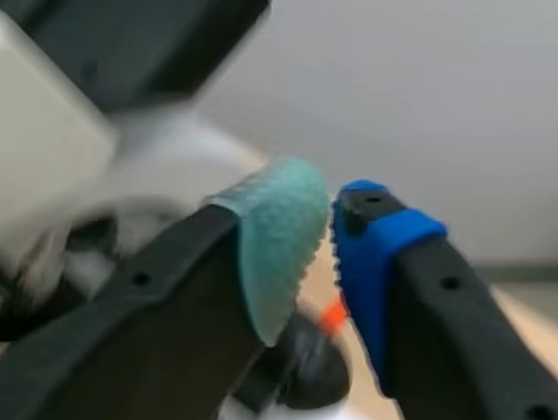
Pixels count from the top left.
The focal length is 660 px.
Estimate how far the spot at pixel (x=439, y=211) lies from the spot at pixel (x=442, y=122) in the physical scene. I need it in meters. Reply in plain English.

The segment joining the spot at pixel (x=442, y=122) and the spot at pixel (x=439, y=211) has a length of 0.24 m.

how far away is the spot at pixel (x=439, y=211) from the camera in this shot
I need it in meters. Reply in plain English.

The photo places the spot at pixel (x=439, y=211) at a depth of 1.46 m.

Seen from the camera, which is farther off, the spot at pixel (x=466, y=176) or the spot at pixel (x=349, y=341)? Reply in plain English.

Comparing how far the spot at pixel (x=466, y=176) and the spot at pixel (x=349, y=341) are from the camera, the farther is the spot at pixel (x=466, y=176).

